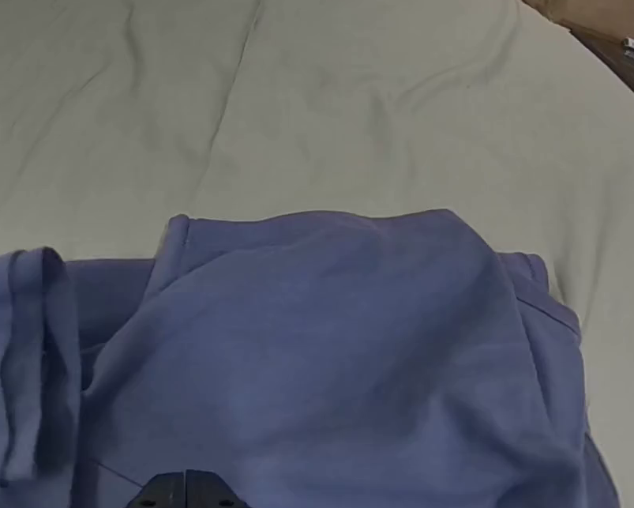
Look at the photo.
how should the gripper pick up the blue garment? pinch a folded edge, lift slowly
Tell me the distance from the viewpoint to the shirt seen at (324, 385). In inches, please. 6.6in
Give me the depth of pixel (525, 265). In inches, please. 9.5in
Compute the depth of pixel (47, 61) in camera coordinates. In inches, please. 13.0in
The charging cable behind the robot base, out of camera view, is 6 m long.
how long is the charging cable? The charging cable is 6 m long.
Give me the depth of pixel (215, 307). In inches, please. 7.0in
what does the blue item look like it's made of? soft fabric
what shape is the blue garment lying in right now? It's a loose, uneven heap with folds and an irregular outline.
